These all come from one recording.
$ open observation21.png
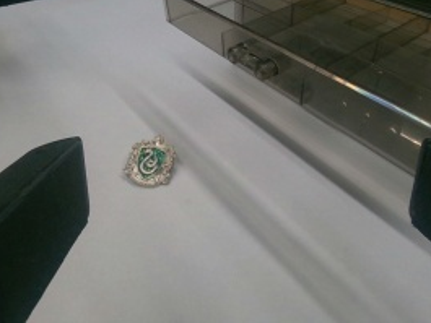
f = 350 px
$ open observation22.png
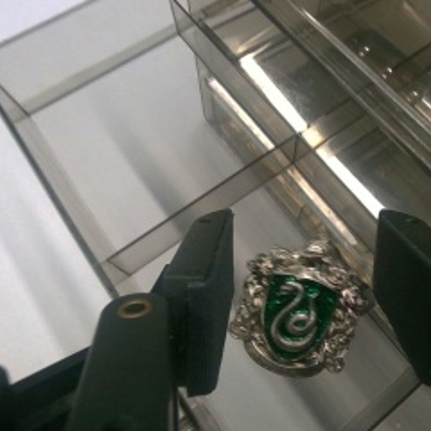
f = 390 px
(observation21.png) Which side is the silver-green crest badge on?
left

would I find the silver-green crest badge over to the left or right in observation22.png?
right

